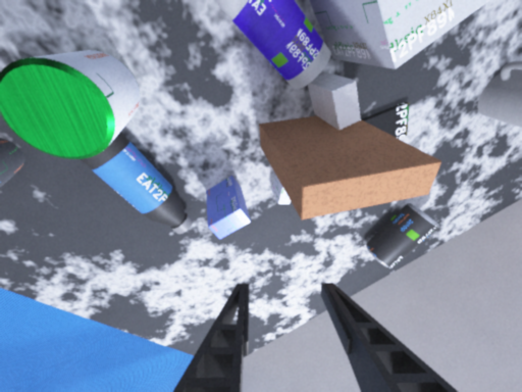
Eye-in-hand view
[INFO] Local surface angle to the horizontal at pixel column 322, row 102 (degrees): 90°
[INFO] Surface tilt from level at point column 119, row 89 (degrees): 90°
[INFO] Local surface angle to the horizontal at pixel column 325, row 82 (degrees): 90°
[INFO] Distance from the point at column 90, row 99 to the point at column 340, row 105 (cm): 22.9 cm
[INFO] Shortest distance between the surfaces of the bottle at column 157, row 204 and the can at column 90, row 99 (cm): 0.5 cm
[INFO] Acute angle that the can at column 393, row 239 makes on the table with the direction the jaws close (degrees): 58°
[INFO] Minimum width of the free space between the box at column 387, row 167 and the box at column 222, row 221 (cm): 5.9 cm
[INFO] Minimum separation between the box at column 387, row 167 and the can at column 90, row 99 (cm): 14.5 cm
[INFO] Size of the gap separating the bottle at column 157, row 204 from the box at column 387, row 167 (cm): 13.1 cm
